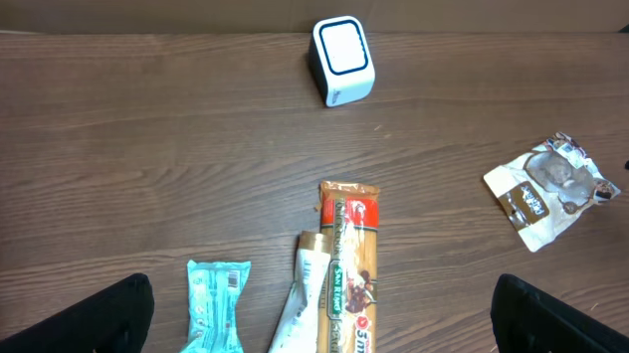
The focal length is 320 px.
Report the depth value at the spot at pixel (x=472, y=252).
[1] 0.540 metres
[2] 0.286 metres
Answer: [1]
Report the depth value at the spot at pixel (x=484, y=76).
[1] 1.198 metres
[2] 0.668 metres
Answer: [2]
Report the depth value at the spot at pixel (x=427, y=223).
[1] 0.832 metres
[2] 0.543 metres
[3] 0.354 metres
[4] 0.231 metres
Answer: [2]
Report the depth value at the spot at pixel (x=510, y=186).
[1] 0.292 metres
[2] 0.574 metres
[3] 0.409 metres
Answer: [2]
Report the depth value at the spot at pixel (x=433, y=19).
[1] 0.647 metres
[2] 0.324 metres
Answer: [1]
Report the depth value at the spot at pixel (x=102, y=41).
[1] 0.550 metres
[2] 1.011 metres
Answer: [1]
